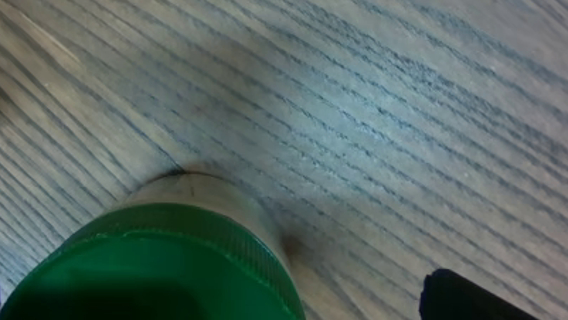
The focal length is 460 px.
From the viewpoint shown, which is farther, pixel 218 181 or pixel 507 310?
pixel 218 181

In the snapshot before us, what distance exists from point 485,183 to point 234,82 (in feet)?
0.319

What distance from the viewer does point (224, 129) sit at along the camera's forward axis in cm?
16.7

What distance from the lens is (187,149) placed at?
0.167 metres

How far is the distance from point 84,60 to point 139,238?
0.106 metres

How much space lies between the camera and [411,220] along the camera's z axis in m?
0.176

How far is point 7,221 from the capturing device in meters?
0.162

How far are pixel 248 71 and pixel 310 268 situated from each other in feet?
0.247

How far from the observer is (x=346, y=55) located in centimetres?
16.9

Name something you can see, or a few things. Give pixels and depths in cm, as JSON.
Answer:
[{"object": "green-capped bottle", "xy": [159, 293], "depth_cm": 8.2}]

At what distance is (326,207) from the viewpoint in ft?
0.567

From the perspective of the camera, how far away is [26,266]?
0.165 metres

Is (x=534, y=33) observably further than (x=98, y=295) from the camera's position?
Yes

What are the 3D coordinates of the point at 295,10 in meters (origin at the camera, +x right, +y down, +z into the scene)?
(0.004, -0.055, 0.166)

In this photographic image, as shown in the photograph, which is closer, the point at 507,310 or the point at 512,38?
the point at 507,310

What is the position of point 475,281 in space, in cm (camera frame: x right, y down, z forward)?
(6.8, 4.3, 18.0)

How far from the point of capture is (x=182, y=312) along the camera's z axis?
0.082 meters

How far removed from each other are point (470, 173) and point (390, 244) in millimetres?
39
